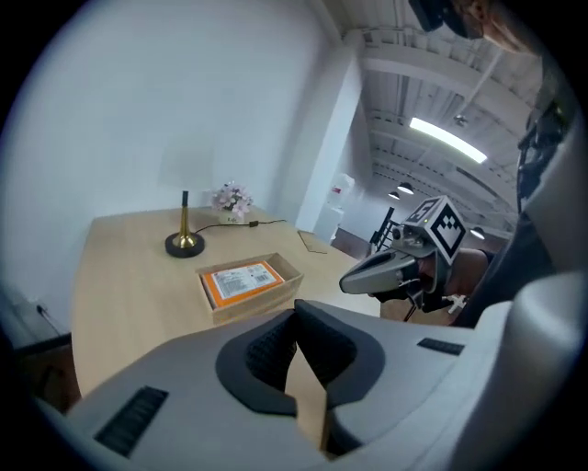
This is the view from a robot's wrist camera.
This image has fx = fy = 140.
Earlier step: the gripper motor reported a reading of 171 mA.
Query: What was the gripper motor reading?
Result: The gripper motor reading was 171 mA.
Query: nearer the camera? point column 322, row 233 or the pack at pixel column 241, row 277
Reply in plain English.
Result: The pack at pixel column 241, row 277 is nearer the lens.
Query: Can you tell me which is farther away, the point at pixel column 253, row 301 or point column 324, row 318? Reply in plain English.
Result: Farther: the point at pixel column 253, row 301
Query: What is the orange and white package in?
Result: A shallow wooden box.
Query: From the camera's point of view, how much farther is point column 332, row 188 than point column 358, row 281, in centimetres? Reply in plain English.
Result: Estimated 150.2 centimeters.
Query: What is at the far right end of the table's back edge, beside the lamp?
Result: It is a bunch of pink and white flowers.
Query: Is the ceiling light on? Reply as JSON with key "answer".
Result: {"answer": "yes"}
